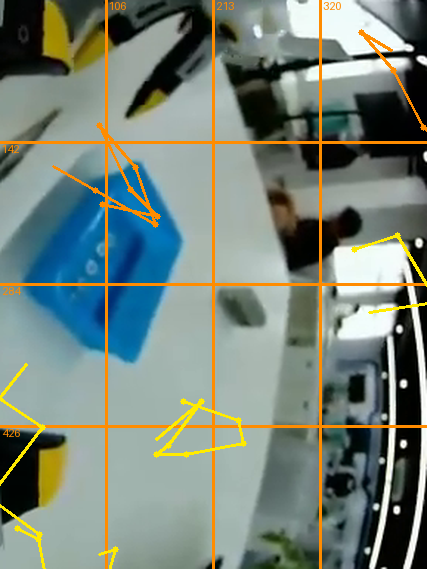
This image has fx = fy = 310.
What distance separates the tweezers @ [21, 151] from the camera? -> 21.7 cm
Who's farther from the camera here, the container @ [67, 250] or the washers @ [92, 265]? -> The washers
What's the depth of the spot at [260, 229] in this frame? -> 94.5 cm
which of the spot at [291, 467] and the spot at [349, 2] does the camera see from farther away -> The spot at [349, 2]
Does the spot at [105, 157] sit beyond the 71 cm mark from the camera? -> No
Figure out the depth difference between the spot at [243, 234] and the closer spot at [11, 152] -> 56.6 cm
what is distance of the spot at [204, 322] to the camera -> 55.7 cm
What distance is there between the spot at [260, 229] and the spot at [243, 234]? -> 19.0 cm
